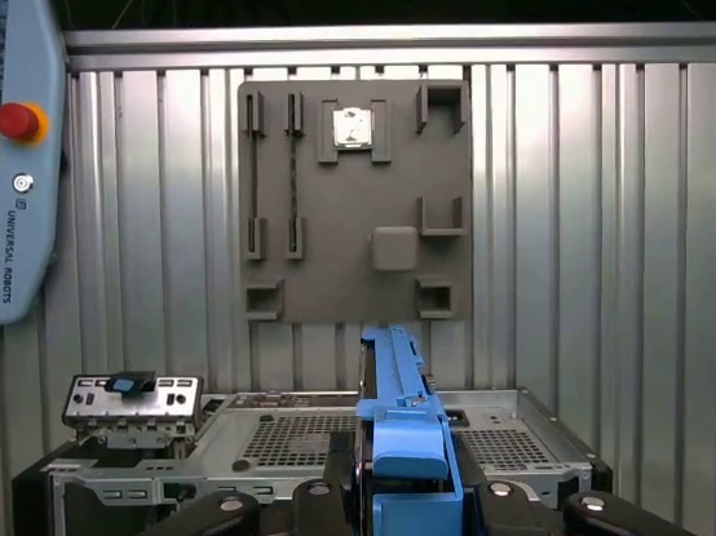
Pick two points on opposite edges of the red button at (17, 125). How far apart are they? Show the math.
Physical size: about 2.9 cm
Opposite edges: (17, 103), (17, 140)
Size in the image = 140 - 103 = 37 px
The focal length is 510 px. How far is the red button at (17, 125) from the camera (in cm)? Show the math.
Depth = focal length * physical size / size in the image = 510 * 2.9 / 37 = 40.0 cm
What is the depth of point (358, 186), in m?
0.459
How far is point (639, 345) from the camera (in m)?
0.477
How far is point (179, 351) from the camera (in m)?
0.477
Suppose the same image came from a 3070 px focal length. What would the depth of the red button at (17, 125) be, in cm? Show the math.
Depth = focal length * physical size / size in the image = 3070 * 2.9 / 37 = 240.6 cm
